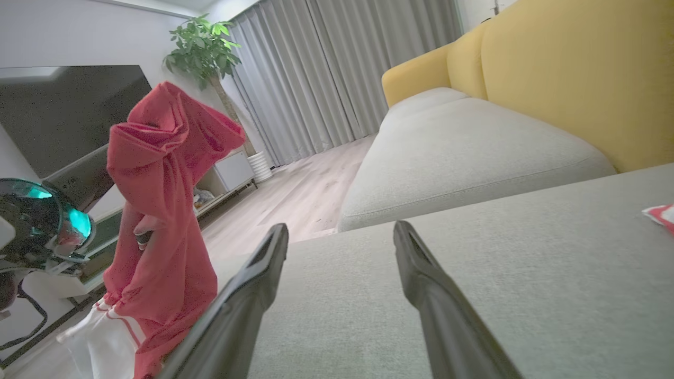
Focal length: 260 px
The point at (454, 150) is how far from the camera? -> 659 millimetres
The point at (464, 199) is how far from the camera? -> 520 millimetres
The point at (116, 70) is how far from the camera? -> 2306 millimetres
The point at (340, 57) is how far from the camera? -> 3431 millimetres
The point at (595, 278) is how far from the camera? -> 191 millimetres
